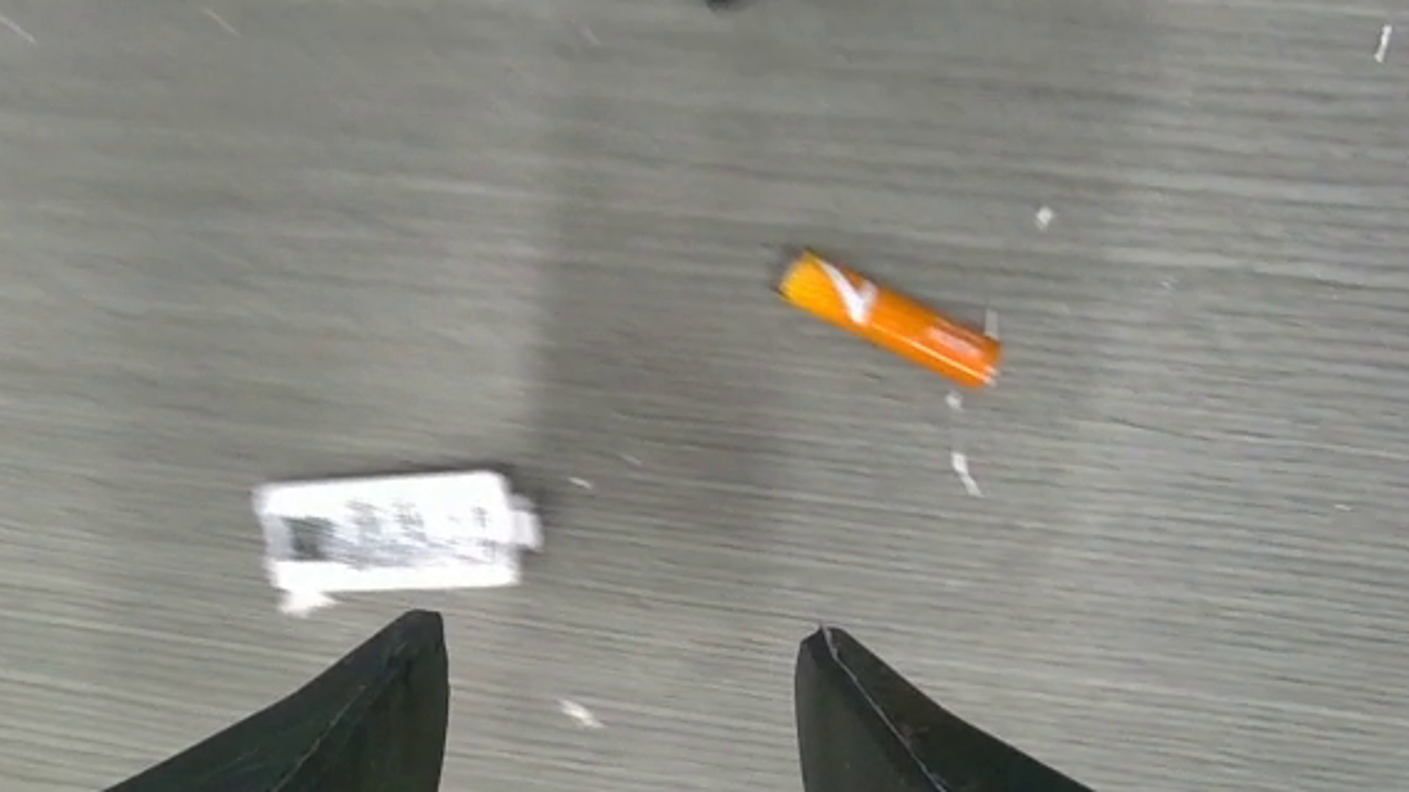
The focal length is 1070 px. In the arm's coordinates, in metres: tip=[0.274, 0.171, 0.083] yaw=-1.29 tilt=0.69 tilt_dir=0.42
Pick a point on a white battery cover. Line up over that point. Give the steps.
White battery cover: at (394, 530)
Spot straight below the gripper: (665, 533)
Offset right in the image ≈ -0.056 m
Offset up in the image ≈ 0.000 m
Image right, in the arm's axes = (cos(yaw), sin(yaw)) = (cos(-1.29), sin(-1.29)) = (0.277, -0.961)
Image up, in the arm's axes = (-sin(yaw), cos(yaw)) = (0.961, 0.277)
Move = offset right * image right + offset up * image up = -0.056 * (0.277, -0.961) + 0.000 * (0.961, 0.277) = (-0.016, 0.054) m
Target = tip + move = (0.274, 0.171) + (-0.016, 0.054) = (0.258, 0.225) m
Length of the move = sqrt((-0.016)^2 + 0.054^2) = 0.056 m
Lined up before moving (within 0.02 m)? 0.056 >= 0.02, so no
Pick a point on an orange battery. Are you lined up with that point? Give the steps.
Orange battery: at (890, 320)
Spot straight below the gripper: (665, 533)
Offset right in the image ≈ 0.043 m
Offset up in the image ≈ 0.044 m
Image right, in the arm's axes = (cos(yaw), sin(yaw)) = (cos(-1.29), sin(-1.29)) = (0.277, -0.961)
Image up, in the arm's axes = (-sin(yaw), cos(yaw)) = (0.961, 0.277)
Move = offset right * image right + offset up * image up = 0.043 * (0.277, -0.961) + 0.044 * (0.961, 0.277) = (0.054, -0.029) m
Target = tip + move = (0.274, 0.171) + (0.054, -0.029) = (0.328, 0.142) m
Length of the move = sqrt(0.054^2 + (-0.029)^2) = 0.061 m
Lined up (within 0.02 m)? 0.061 >= 0.02, so no
